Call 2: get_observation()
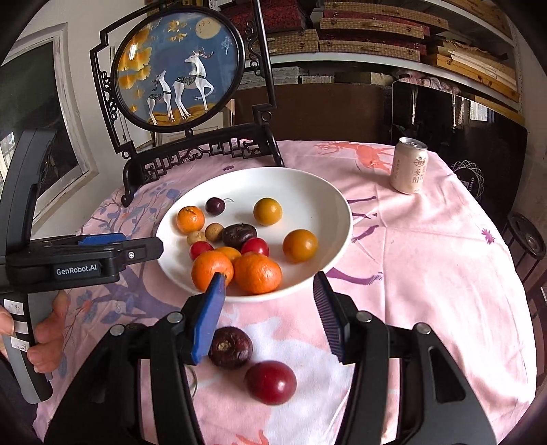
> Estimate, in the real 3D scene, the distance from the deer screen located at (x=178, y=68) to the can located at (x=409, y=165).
approximately 48.1 centimeters
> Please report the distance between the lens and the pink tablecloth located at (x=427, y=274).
approximately 18.8 centimeters
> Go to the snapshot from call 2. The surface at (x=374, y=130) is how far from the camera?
approximately 89.2 centimeters
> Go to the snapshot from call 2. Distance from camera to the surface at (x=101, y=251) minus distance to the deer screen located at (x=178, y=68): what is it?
approximately -23.2 centimeters
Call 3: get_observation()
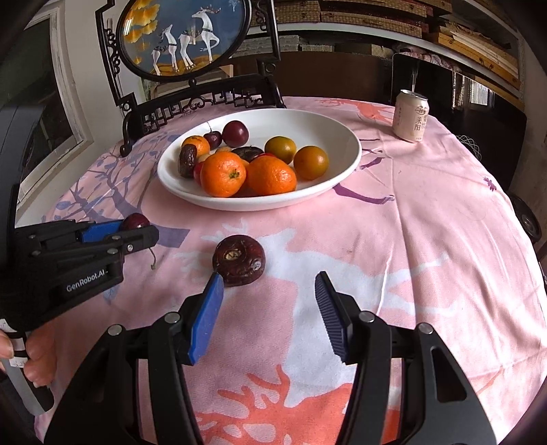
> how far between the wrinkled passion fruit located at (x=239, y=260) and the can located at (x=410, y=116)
approximately 35.4 centimeters
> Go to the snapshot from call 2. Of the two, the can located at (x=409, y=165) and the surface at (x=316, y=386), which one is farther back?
the can located at (x=409, y=165)
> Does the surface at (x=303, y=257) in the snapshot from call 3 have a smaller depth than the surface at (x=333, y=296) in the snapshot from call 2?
no
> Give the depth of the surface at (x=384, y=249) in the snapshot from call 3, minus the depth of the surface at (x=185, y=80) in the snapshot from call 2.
-18.4 centimeters
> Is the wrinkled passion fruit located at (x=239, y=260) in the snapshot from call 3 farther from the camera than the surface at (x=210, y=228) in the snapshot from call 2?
no
